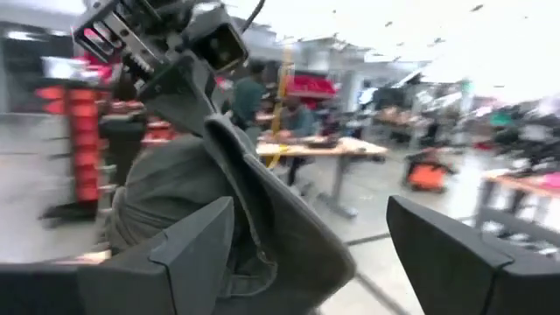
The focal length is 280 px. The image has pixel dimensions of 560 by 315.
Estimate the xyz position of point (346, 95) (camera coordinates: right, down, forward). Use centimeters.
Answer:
(132.2, -128.6, 573.8)

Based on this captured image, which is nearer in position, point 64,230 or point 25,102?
point 64,230

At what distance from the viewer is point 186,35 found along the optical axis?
0.271 meters

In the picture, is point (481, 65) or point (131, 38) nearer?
point (131, 38)

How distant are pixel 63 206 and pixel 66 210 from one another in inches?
2.98

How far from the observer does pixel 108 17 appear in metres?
0.200

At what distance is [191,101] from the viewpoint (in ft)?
0.763

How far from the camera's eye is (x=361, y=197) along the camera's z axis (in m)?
3.834

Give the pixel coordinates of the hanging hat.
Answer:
[293,236]

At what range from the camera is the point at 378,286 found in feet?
6.903

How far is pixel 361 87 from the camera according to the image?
5697mm

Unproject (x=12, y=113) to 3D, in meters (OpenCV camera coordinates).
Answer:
(-4.231, -0.721, 4.399)

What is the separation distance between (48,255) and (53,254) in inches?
1.20

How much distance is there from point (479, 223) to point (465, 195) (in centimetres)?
206.1

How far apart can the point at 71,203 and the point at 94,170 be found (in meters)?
0.394

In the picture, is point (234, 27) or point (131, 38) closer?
point (131, 38)

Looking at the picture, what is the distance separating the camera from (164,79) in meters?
0.231

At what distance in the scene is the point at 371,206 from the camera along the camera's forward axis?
3.569 metres
